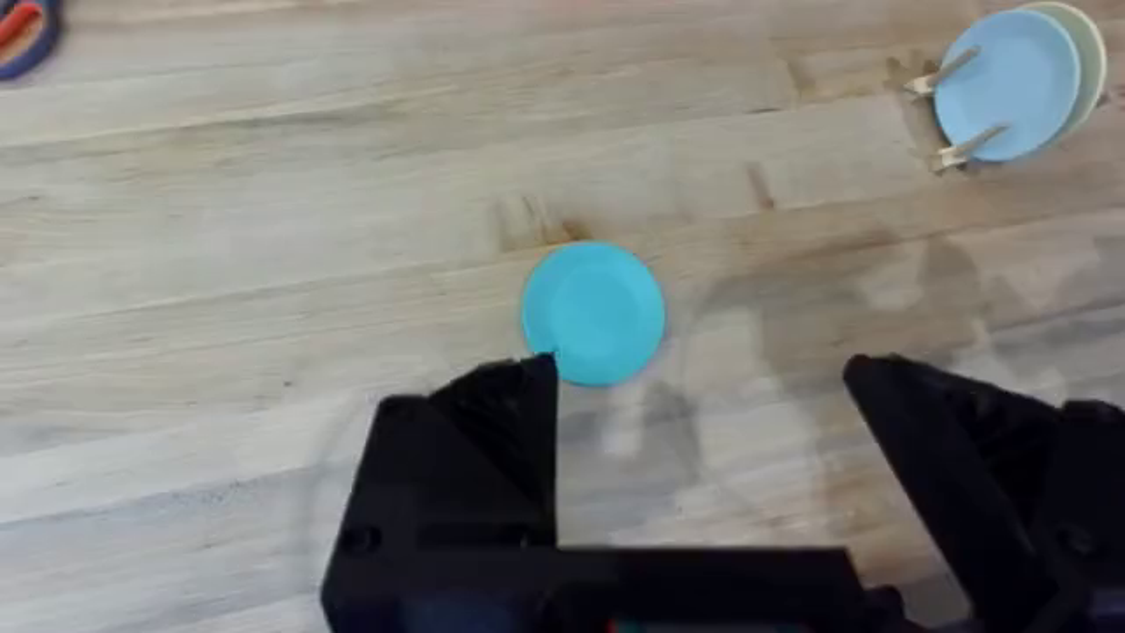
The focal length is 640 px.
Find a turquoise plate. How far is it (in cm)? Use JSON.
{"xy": [595, 312], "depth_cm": 51.2}
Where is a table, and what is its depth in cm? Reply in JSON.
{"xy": [264, 210], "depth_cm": 49.8}
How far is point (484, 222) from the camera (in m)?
0.517
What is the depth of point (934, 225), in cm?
56.4
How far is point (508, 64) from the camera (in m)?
0.539
